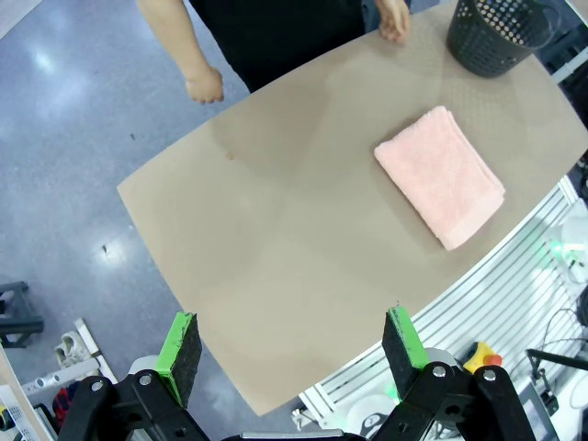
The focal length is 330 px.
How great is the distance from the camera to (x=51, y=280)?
1.55 metres

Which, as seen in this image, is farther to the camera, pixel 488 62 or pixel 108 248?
pixel 108 248

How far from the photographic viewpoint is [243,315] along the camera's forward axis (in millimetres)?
651

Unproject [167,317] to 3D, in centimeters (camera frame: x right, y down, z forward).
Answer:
(-62.2, 45.4, 153.5)

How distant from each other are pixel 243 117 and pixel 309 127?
149 mm

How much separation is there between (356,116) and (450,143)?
0.706 ft

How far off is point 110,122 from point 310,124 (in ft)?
4.90

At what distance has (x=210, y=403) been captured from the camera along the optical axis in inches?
58.13

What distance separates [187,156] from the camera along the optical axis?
2.295 feet

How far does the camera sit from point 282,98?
2.350 feet

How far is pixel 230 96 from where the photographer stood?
1.66 metres

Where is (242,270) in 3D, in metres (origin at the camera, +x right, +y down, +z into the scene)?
(-0.103, 0.090, 0.664)

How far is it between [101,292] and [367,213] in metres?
1.50

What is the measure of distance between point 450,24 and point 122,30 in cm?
204.7

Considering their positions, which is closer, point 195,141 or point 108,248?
point 195,141

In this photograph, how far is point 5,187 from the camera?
161.8 cm

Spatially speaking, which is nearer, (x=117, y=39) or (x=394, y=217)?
(x=394, y=217)

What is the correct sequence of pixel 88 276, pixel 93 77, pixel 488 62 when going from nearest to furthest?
pixel 488 62, pixel 88 276, pixel 93 77

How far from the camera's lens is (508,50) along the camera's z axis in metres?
0.57

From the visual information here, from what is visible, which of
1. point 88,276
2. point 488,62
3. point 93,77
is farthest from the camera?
point 93,77

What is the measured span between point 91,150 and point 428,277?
72.04 inches

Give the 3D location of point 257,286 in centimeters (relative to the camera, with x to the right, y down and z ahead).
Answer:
(-7.1, 12.1, 65.9)

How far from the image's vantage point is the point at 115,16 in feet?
5.87
